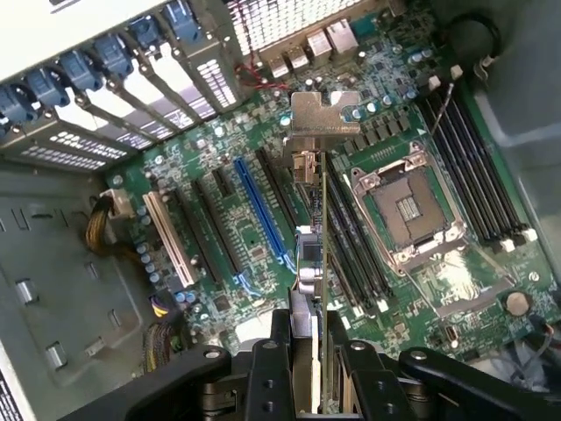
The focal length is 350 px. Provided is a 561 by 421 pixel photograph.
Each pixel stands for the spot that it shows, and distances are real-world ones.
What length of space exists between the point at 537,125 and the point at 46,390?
1.135 feet

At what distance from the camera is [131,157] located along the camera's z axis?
305 mm

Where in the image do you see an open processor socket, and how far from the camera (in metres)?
[408, 205], 0.295 metres

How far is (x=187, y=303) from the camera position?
0.295 m

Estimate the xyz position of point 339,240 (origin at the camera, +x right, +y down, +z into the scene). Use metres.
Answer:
(0.051, 0.022, 0.294)

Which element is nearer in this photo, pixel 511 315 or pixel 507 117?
pixel 507 117

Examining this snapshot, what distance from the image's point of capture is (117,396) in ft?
0.260

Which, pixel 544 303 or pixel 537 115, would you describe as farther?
pixel 544 303

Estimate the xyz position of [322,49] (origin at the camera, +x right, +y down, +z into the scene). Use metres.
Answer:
(0.033, -0.129, 0.269)

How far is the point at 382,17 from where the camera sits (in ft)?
0.957

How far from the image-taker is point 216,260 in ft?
0.991

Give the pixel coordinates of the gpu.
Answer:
(325, 254)

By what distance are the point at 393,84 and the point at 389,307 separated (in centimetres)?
19.2

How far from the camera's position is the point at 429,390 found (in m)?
0.094

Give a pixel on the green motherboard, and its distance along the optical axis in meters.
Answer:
[220, 228], 0.294 meters

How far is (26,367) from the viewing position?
0.545ft

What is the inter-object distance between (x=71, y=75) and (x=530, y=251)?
36.0 centimetres

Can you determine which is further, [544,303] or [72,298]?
[544,303]

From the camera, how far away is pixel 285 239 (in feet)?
0.983

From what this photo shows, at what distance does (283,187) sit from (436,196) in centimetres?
13.1
